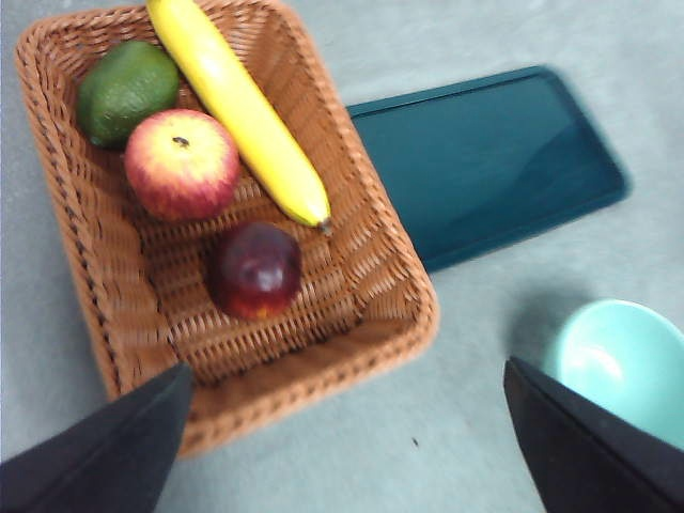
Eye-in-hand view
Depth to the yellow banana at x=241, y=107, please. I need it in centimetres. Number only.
33.6
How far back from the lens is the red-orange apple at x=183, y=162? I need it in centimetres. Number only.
29.0
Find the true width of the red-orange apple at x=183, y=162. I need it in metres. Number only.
0.068
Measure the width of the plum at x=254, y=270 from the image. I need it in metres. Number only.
0.056
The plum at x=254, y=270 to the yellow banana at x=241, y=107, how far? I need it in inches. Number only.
4.9
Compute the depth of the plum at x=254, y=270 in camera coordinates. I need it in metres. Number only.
0.284
